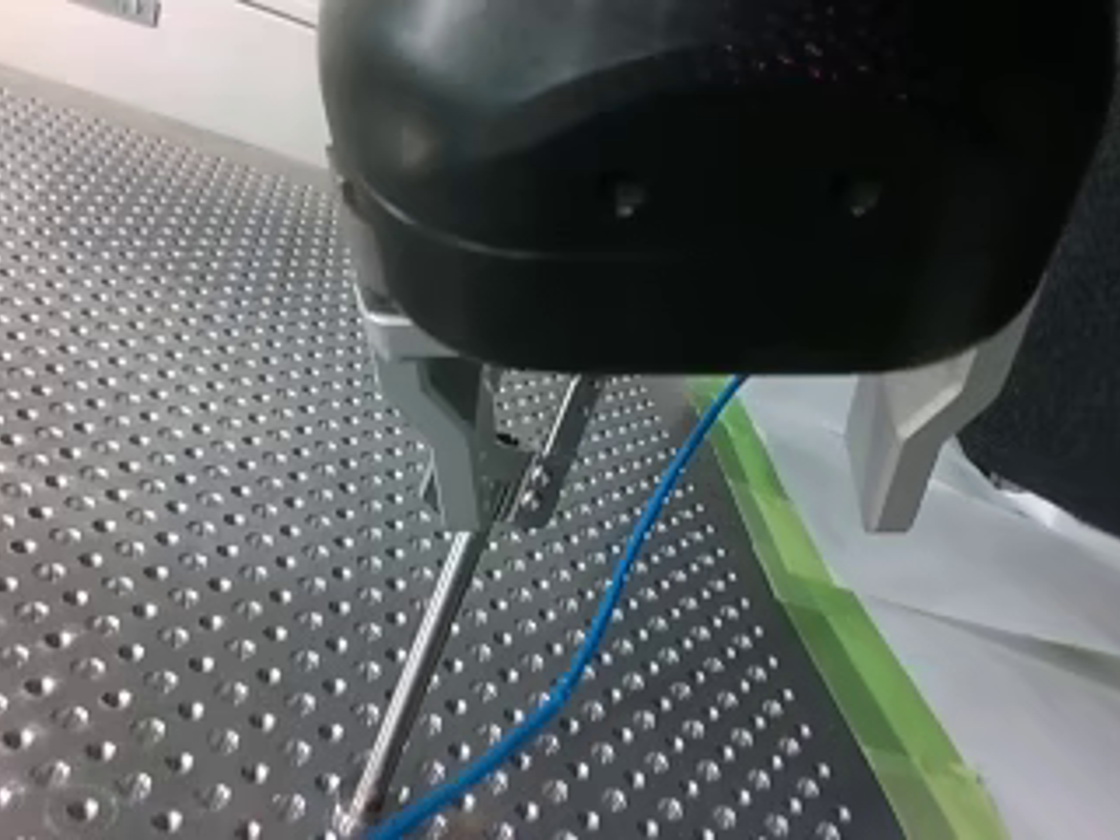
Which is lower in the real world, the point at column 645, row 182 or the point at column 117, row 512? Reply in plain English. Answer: It's the point at column 117, row 512.
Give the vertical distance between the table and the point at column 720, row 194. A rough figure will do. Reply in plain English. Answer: Its height is 0.22 metres.
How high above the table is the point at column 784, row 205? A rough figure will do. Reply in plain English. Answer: It's 0.22 metres up.
